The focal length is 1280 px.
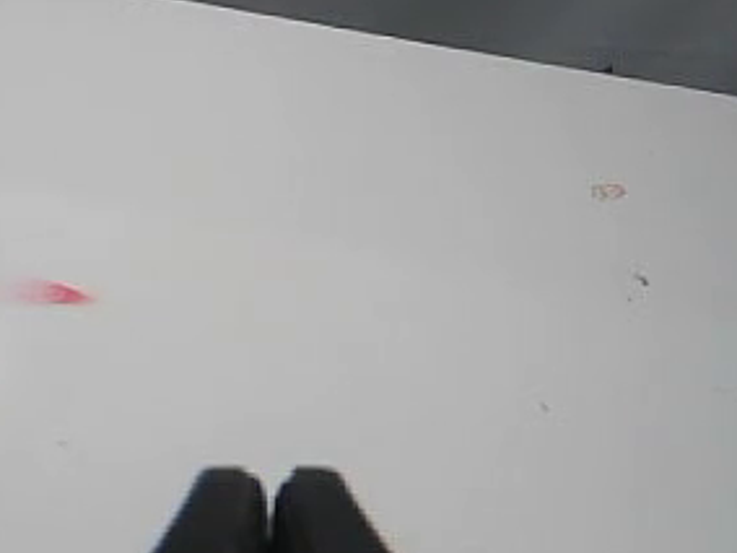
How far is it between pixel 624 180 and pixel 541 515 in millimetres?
237

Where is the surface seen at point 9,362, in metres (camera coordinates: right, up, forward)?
(-0.119, -0.029, 0.417)

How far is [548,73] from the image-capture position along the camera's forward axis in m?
0.682

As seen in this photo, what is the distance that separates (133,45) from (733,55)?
507 mm

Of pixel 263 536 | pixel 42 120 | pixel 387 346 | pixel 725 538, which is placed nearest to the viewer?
pixel 263 536

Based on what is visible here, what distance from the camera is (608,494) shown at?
411mm

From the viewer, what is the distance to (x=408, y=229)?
1.736 ft

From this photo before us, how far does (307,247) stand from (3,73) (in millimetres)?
193

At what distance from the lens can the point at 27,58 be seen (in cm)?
61.1

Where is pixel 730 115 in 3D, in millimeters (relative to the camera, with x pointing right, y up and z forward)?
(181, 81, 666)

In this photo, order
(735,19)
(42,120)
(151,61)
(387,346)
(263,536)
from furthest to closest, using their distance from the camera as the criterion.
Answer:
(735,19) > (151,61) > (42,120) > (387,346) > (263,536)

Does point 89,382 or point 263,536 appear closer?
point 263,536

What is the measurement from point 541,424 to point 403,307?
0.073m

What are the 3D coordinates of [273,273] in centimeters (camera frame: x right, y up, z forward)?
(-3.6, 0.1, 48.6)

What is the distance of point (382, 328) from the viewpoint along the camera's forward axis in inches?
18.39

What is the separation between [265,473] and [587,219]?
0.224 meters

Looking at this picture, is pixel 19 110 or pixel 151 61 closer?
pixel 19 110

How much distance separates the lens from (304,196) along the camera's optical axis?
1.766 ft

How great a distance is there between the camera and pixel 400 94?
636mm

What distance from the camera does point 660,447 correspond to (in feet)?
1.429

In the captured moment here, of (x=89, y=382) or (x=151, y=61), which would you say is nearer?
(x=89, y=382)

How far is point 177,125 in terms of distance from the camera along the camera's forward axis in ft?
1.885

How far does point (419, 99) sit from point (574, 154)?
8.1 cm
